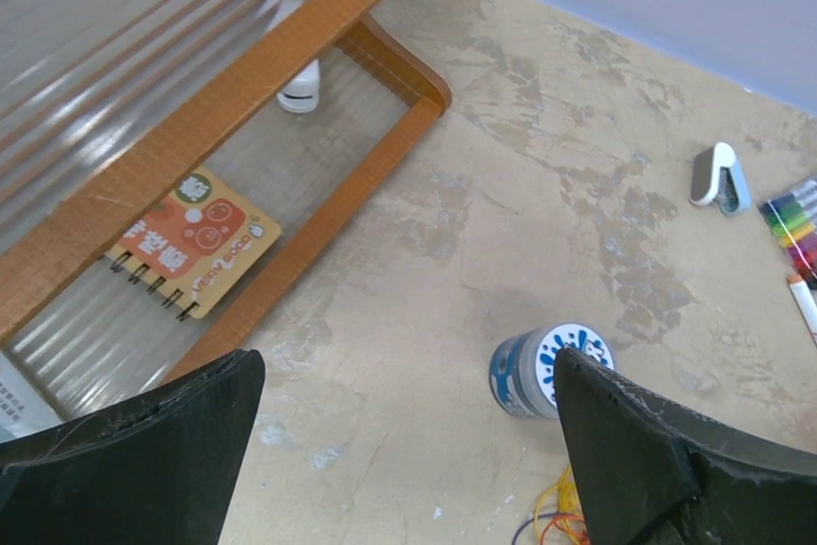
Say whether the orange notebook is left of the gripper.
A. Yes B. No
A
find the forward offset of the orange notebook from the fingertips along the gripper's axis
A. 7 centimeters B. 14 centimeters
B
